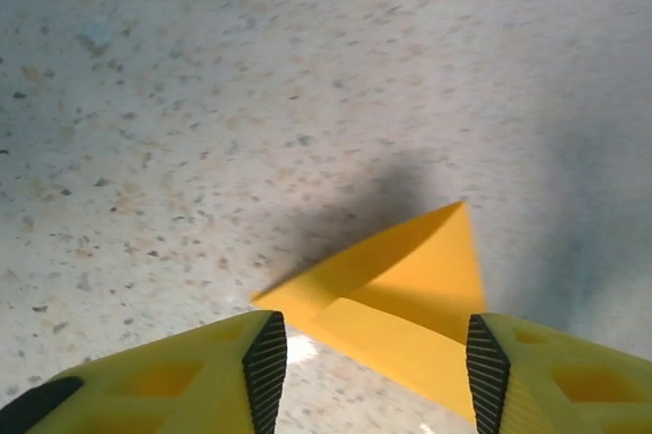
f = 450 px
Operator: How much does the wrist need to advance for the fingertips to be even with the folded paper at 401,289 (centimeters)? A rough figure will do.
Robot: About 6 cm.
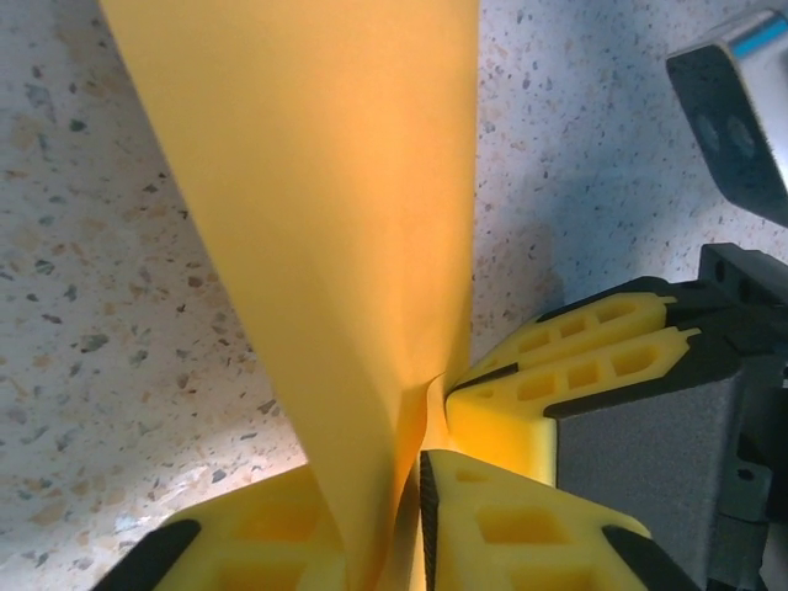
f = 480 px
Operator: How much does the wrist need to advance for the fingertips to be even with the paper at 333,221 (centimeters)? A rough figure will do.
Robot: About 2 cm.
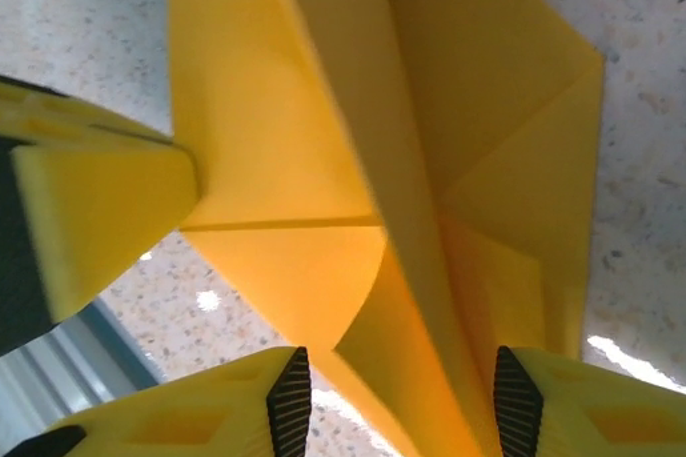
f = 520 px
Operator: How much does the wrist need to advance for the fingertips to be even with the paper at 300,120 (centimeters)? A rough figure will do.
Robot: About 5 cm.
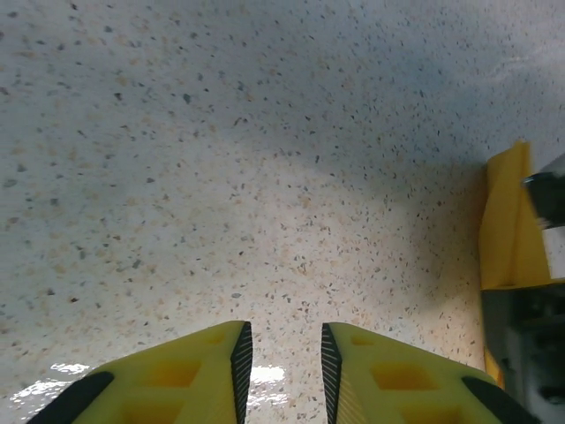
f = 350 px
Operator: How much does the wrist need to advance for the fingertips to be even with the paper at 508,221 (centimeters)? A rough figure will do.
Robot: About 13 cm.
